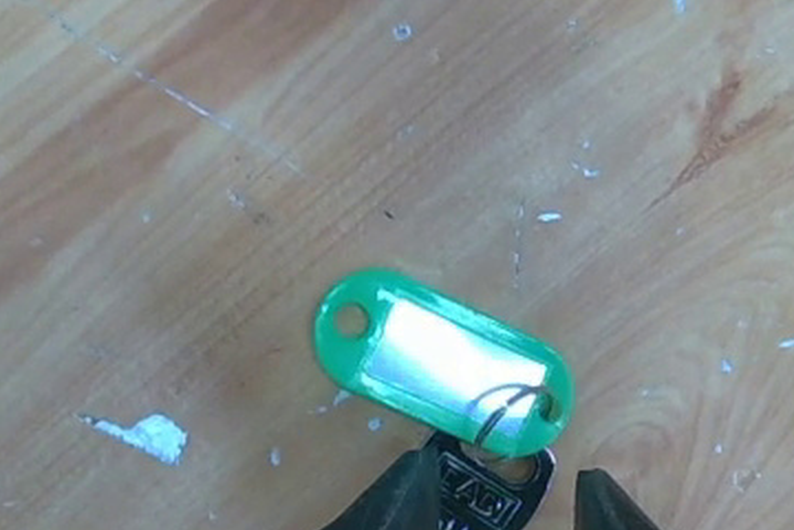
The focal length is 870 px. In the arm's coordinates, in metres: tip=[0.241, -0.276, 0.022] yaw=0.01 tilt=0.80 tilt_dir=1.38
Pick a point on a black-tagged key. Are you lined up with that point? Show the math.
Black-tagged key: at (479, 502)
Going straight down, the gripper lands at: (490, 467)
Error right in the image: about -0.001 m
Error up in the image: about -0.007 m
Image right, in the arm's axes = (cos(yaw), sin(yaw)) = (cos(0.01), sin(0.01)) = (1.000, 0.010)
Image up, in the arm's axes = (-sin(yaw), cos(yaw)) = (-0.010, 1.000)
Move = error right * image right + error up * image up = -0.001 * (1.000, 0.010) + (-0.007) * (-0.010, 1.000) = (-0.001, -0.007) m
New position = tip + move = (0.241, -0.276) + (-0.001, -0.007) = (0.240, -0.283) m
Length of the move = sqrt((-0.001)^2 + (-0.007)^2) = 0.007 m
Lined up (within 0.02 m)? 0.007 < 0.02, so yes
